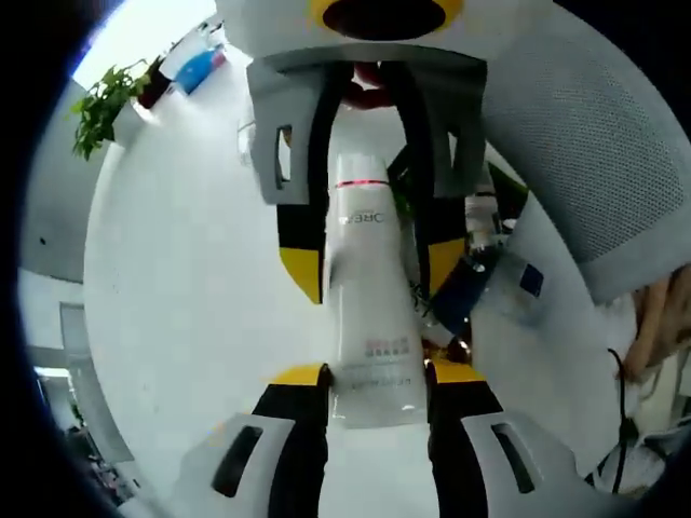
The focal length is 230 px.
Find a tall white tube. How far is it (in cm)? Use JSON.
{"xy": [378, 369], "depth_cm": 11.1}
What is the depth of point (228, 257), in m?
0.195
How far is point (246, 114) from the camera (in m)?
0.188
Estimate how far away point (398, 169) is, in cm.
17.9
